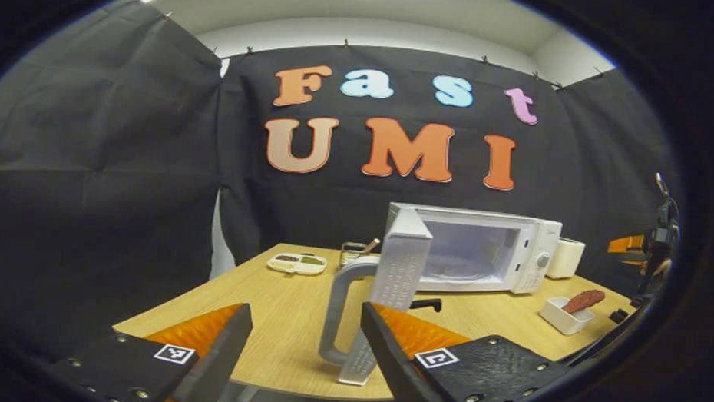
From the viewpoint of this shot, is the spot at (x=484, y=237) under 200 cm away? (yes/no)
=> Yes
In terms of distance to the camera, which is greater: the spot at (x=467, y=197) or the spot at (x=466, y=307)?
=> The spot at (x=467, y=197)
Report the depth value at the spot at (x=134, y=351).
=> 4.6 cm
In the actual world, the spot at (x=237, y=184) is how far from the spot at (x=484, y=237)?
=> 107.5 cm
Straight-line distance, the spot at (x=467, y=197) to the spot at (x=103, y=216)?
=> 134.5 cm
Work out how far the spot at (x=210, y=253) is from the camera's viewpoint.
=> 104.0 cm
